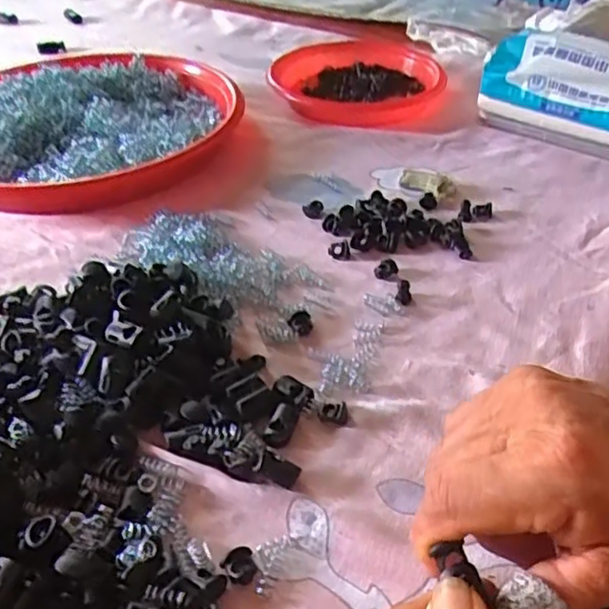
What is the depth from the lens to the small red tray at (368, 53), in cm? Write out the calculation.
Edges: (270, 83), (447, 83)
True size parallel to the image plane ≈ 17.5 cm
Size in the image = 447 - 270 = 177 px
Focal length ≈ 630 px
Depth = focal length · true size / size in the image = 630 · 17.5 / 177 = 62.3 cm
